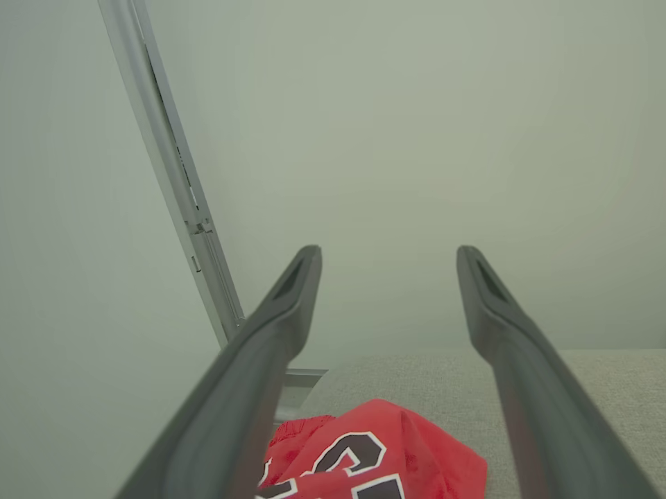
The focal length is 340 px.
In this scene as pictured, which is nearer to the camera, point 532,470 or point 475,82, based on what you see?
point 532,470

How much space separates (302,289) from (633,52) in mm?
656

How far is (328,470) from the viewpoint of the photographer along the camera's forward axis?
0.633 ft

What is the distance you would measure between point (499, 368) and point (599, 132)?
615mm

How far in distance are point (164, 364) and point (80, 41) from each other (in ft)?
1.68

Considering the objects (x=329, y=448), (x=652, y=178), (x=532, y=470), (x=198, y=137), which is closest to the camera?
(x=532, y=470)

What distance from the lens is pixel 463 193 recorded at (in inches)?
23.61

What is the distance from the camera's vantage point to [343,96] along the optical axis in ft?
1.97

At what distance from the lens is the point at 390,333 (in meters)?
0.77

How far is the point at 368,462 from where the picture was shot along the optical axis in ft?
0.63

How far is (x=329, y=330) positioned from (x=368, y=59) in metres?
0.58

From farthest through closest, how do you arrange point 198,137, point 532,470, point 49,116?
point 198,137, point 49,116, point 532,470

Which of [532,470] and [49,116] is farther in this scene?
[49,116]

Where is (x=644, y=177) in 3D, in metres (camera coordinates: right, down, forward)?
(0.519, -0.120, 0.494)

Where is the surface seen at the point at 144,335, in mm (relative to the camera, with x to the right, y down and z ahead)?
(-301, 138, 578)

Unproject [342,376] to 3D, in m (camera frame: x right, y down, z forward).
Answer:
(0.014, 0.172, 0.462)

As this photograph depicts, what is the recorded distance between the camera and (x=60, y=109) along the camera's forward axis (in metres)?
0.47

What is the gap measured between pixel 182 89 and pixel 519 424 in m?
0.79

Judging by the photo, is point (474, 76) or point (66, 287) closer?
point (66, 287)

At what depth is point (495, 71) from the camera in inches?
20.06

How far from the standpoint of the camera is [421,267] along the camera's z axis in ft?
2.24

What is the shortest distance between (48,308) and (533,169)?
735 mm

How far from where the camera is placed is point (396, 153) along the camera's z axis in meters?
0.61
